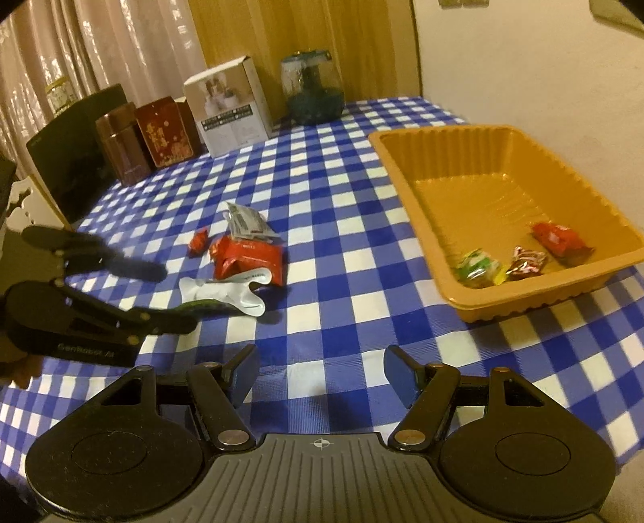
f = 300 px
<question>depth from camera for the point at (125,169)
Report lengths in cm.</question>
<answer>58.0</answer>
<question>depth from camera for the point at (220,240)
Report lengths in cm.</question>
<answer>32.0</answer>
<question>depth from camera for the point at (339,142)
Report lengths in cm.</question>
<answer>50.1</answer>
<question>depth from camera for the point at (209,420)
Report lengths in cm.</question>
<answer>6.2</answer>
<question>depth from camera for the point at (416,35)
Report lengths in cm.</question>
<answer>53.5</answer>
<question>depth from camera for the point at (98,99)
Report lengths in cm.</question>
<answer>65.3</answer>
